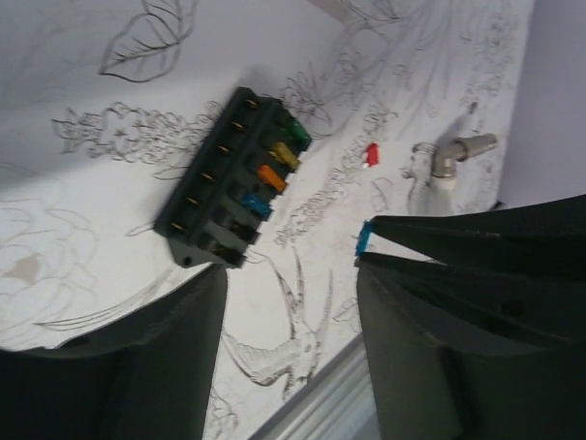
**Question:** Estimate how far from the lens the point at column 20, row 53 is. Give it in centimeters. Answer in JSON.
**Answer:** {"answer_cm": 14.2}

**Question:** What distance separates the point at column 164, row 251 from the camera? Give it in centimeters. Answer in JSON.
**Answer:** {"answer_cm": 21.0}

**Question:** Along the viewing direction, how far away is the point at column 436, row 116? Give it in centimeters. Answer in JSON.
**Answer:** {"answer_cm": 40.5}

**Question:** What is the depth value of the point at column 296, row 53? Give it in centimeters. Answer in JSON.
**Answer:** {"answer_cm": 24.0}

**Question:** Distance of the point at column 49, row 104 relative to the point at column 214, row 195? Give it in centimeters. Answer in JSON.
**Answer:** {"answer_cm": 8.0}

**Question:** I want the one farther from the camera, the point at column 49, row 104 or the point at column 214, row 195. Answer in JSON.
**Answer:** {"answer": "point at column 214, row 195"}

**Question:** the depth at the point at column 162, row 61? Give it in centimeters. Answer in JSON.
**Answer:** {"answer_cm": 18.0}

